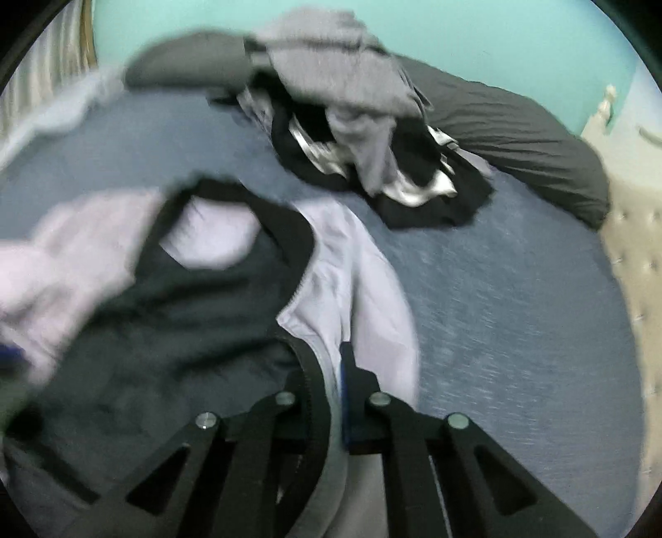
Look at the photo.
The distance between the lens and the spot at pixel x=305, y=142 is 306 mm.
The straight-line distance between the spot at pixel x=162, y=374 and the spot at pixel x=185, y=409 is 32 mm.
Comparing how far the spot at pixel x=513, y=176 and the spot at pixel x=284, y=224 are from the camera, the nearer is the spot at pixel x=284, y=224.
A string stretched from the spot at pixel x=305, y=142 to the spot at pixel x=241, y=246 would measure 189 mm.
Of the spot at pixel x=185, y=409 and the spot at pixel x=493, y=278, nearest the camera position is the spot at pixel x=185, y=409.
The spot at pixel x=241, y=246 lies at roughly 214 mm from the camera.
